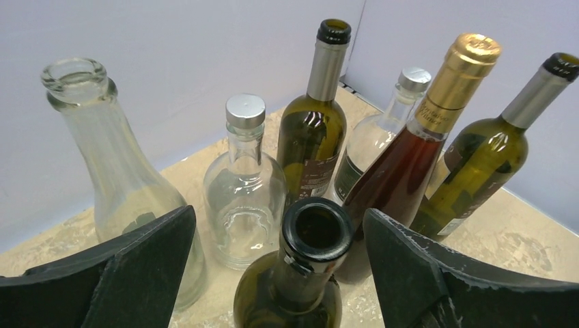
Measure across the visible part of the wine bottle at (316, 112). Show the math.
True span ≈ 6.3 cm
Endpoints: (285, 109), (344, 116)
Span in pixels = √((344 - 285)² + (116 - 109)²) = 59 px
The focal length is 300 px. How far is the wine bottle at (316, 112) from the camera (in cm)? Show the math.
Distance = focal length · true span / span in pixels = 300 · 6.3 / 59 = 32.0 cm
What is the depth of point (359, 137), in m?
0.388
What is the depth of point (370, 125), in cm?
38.3
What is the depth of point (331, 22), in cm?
25.2
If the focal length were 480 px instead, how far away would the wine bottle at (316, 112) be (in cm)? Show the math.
Distance = focal length · true span / span in pixels = 480 · 6.3 / 59 = 51.3 cm
